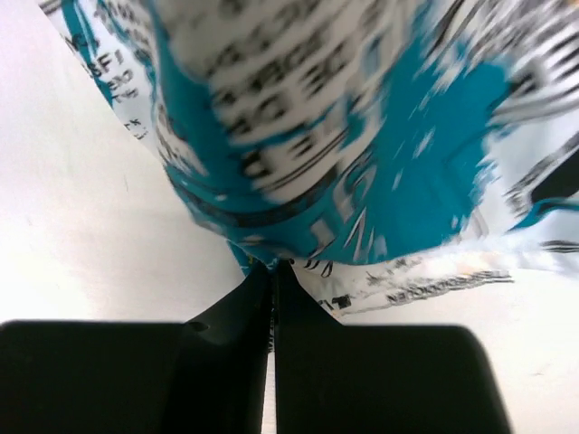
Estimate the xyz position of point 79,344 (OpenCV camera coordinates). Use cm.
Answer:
(-1.9, 1.1, 3.2)

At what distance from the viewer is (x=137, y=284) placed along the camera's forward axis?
0.536 feet

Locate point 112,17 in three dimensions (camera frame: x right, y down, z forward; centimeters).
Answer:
(-5.1, -5.9, 10.0)

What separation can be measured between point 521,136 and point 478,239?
0.145 ft

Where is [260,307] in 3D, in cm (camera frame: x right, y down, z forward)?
(-0.8, 2.2, 9.3)

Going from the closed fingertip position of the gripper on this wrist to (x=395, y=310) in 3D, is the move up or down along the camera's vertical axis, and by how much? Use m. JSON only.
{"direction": "down", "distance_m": 0.026}

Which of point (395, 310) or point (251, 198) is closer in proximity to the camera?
point (251, 198)

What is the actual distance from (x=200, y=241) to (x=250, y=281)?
0.048 m

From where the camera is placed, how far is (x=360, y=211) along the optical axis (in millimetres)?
136

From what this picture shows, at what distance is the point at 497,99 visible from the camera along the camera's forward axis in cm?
11.8

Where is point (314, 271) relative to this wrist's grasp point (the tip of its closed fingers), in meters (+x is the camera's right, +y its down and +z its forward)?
(0.017, 0.005, 0.003)

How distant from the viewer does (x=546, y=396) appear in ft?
0.696

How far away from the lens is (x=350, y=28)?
0.099m

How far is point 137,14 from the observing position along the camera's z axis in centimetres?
9.5

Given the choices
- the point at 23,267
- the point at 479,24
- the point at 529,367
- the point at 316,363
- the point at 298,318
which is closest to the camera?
the point at 316,363

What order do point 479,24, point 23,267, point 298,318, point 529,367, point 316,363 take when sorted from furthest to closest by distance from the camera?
1. point 529,367
2. point 23,267
3. point 479,24
4. point 298,318
5. point 316,363

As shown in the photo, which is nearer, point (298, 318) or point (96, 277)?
point (298, 318)

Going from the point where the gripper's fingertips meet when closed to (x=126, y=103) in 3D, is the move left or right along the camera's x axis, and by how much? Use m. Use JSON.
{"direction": "left", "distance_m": 0.048}

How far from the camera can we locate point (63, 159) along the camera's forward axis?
0.130 meters

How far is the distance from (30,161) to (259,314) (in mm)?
109

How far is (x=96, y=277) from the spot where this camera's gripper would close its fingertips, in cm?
8.3

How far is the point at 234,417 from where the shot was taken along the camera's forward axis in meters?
0.061

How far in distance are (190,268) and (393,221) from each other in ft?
0.296

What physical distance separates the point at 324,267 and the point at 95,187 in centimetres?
9.7

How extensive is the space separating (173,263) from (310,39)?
4.24 inches

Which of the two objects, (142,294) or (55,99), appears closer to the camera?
(55,99)

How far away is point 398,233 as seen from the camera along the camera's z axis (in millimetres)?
144
